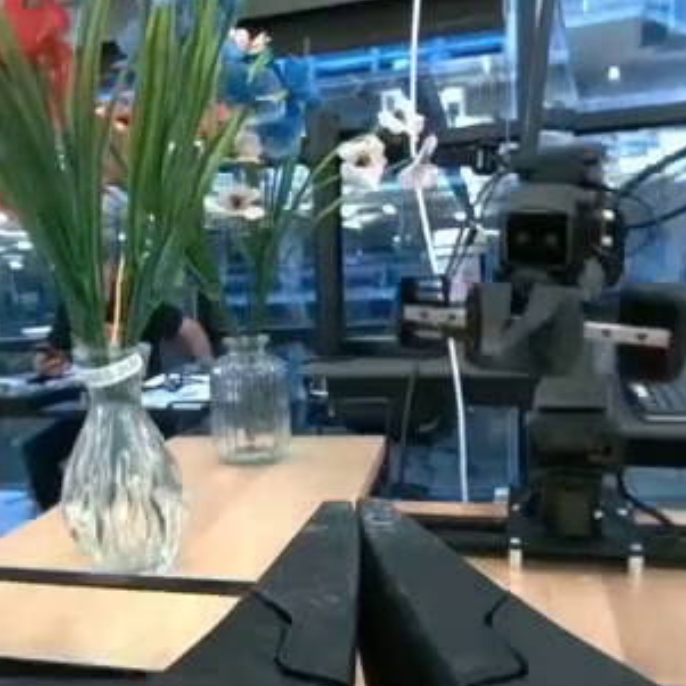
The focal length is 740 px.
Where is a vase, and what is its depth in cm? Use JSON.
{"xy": [121, 484], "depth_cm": 34.9}
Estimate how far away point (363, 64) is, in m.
2.992
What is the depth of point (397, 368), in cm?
109.3
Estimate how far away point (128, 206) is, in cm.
33.6
